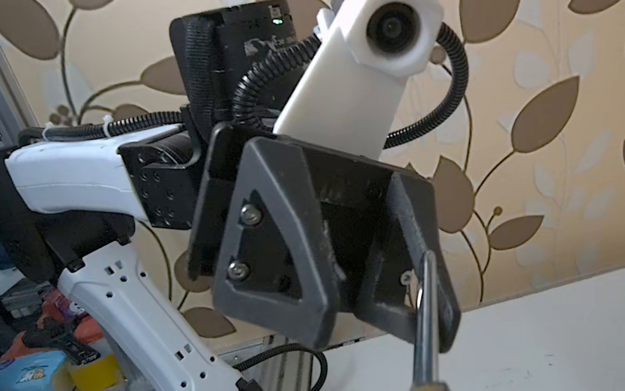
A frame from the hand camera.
Can you tell how far the spot at 53,20 is from the camera (m)? Just the number. 0.712
Can you see whether the spot at 280,23 or the spot at 407,208 is farther from the camera? spot at 280,23
How far is it from the spot at 53,20 over to the spot at 407,208 (m)? Just the number. 0.683
From where this photo was taken, how far away is the spot at 133,311 (m)? Just the number. 0.494
